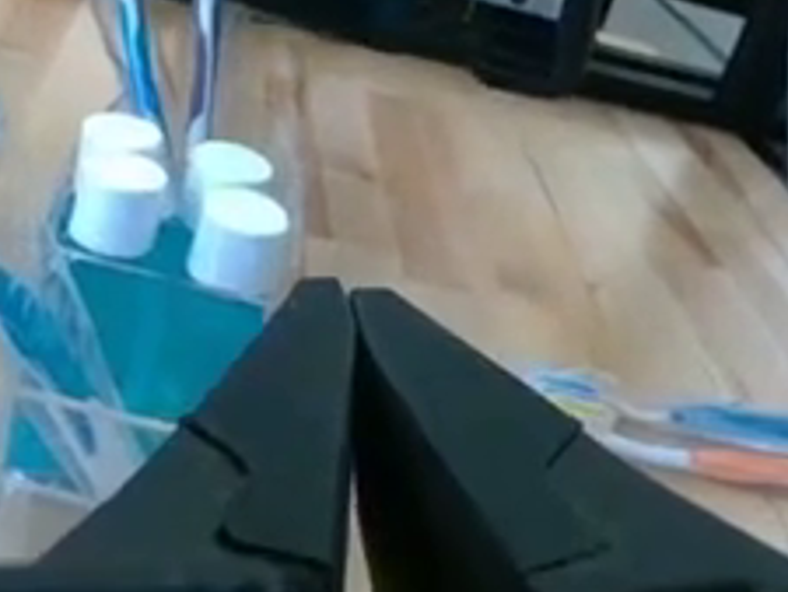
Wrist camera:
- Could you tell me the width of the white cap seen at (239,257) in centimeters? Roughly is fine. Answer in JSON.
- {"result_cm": 2}
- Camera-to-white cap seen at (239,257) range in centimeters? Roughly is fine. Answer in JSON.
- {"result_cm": 29}
